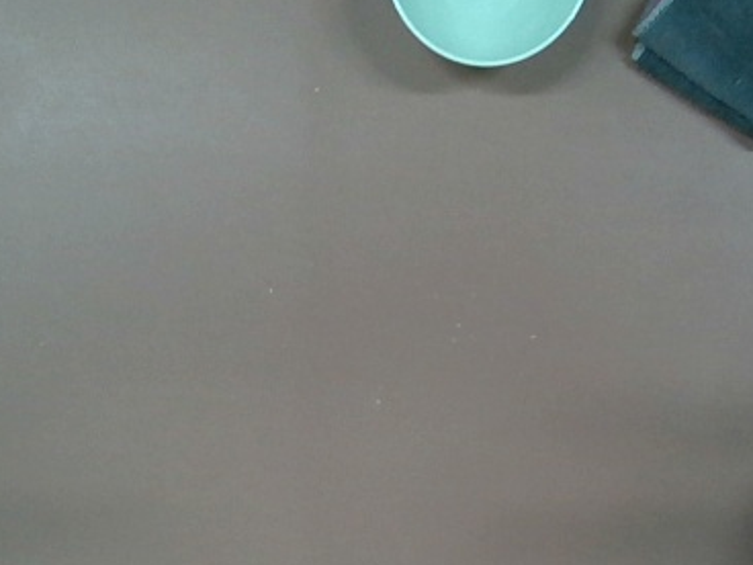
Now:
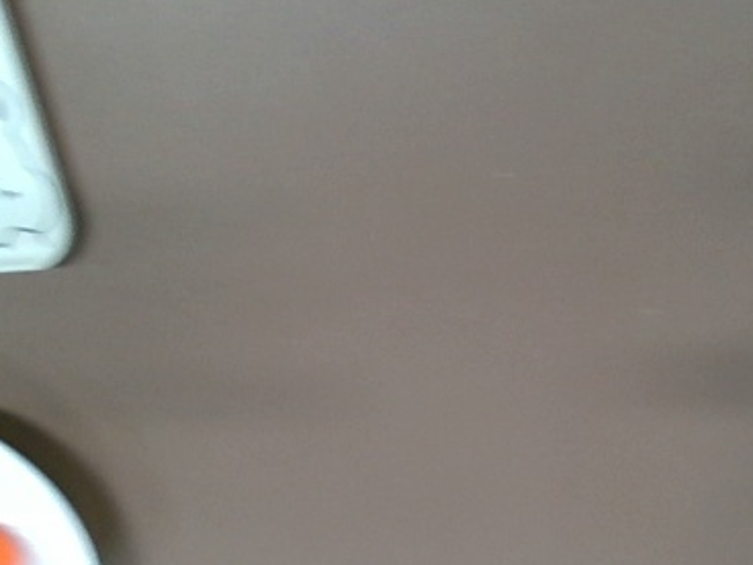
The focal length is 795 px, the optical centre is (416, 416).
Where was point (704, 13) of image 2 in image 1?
[409, 195]
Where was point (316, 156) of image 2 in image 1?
[121, 264]
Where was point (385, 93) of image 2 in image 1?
[181, 222]
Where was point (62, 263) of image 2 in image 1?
out of view
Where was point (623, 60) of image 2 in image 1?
[355, 219]
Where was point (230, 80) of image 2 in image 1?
[56, 199]
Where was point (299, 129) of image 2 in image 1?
[110, 242]
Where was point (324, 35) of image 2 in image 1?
[137, 176]
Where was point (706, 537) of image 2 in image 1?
out of view
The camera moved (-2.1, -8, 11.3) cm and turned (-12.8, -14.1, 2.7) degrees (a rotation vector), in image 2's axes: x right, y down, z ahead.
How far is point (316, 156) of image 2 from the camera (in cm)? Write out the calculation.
In image 1: (121, 264)
Lens distortion: small
With the camera's turn undone = (121, 264) rotated by (12.8, 14.1, -2.7) degrees = (306, 93)
Shift in y = 93 − 156 = -63 px
Pixels from centre = 93 − 416 = -323 px
Depth = (focal length × move down − pixels from centre × move ahead) ÷ shift = (795 × (-8) − (-323) × 11.3) ÷ (-63) = (-6360 − (-3649.9)) ÷ (-63) = -2710.1 ÷ (-63) = 43.0 cm
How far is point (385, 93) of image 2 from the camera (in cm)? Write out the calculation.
In image 1: (181, 222)
Lens distortion: small
With the camera's turn undone = (181, 222) rotated by (12.8, 14.1, -2.7) degrees = (360, 40)
Shift in y = 40 − 93 = -53 px
Pixels from centre = 40 − 416 = -376 px
Depth = (focal length × move down − pixels from centre × move ahead) ÷ shift = (795 × (-8) − (-376) × 11.3) ÷ (-53) = (-6360 − (-4248.8)) ÷ (-53) = -2111.2 ÷ (-53) = 39.8 cm
